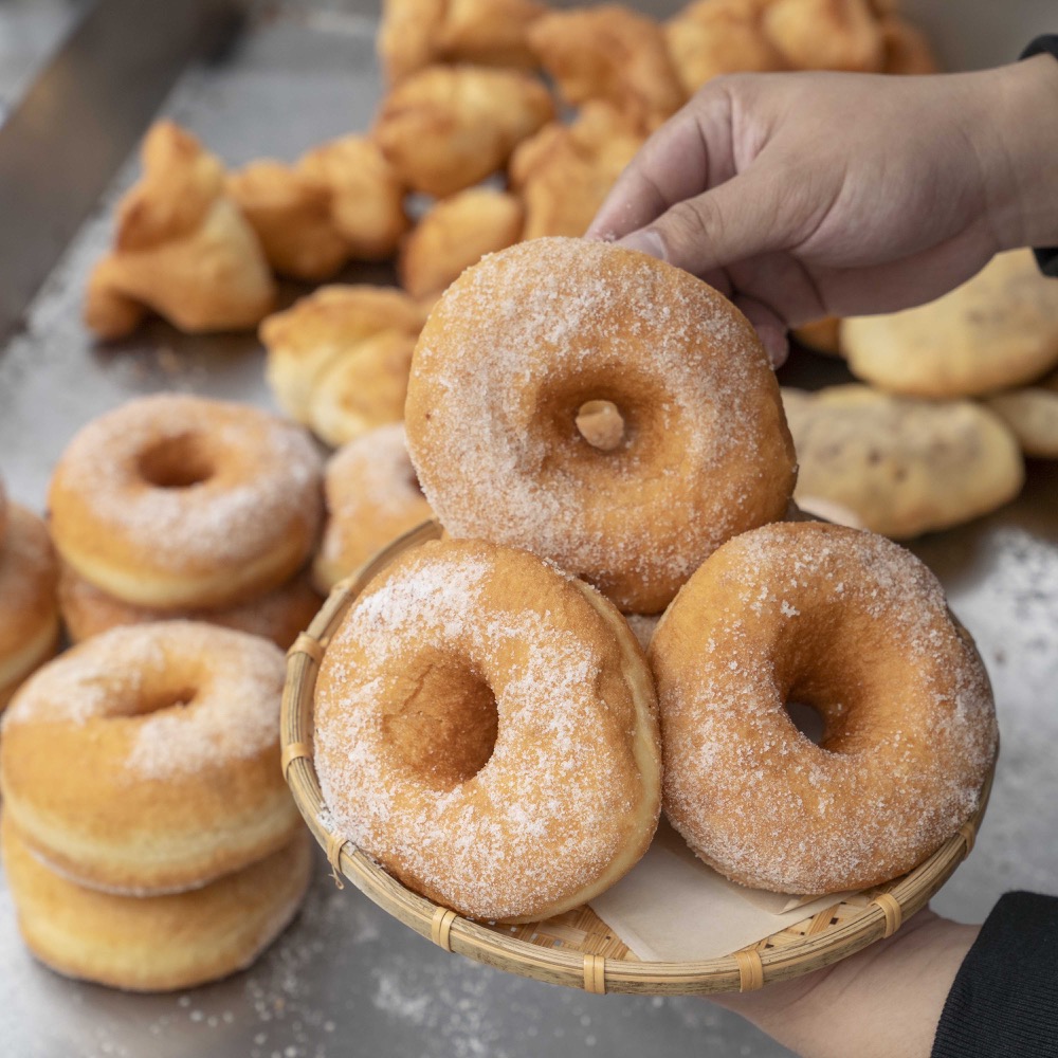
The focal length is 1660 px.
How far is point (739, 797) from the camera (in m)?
0.437
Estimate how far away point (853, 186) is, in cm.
54.1
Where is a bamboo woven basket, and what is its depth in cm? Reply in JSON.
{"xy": [583, 929], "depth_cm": 44.2}
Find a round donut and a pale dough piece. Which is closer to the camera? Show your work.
Round donut: pixel (583, 359), depth ≈ 45.7 cm
Pale dough piece: pixel (901, 457), depth ≈ 74.1 cm
Depths: 45.7 < 74.1
Closer: round donut
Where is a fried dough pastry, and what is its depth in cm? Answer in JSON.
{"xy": [180, 249], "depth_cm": 84.2}
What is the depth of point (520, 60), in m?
1.039
